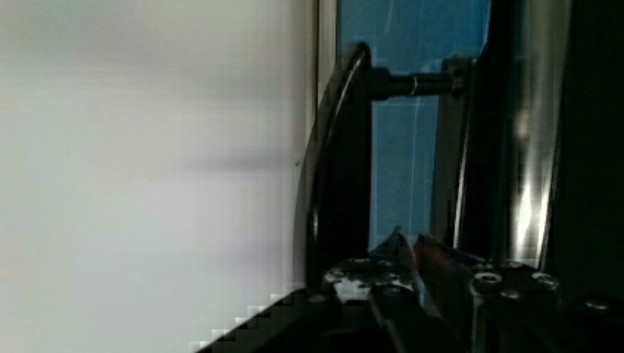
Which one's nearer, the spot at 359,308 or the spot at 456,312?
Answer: spot at 359,308
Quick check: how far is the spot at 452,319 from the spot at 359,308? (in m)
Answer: 0.043
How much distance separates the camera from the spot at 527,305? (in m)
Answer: 0.106
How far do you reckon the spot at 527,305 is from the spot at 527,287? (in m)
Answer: 0.012
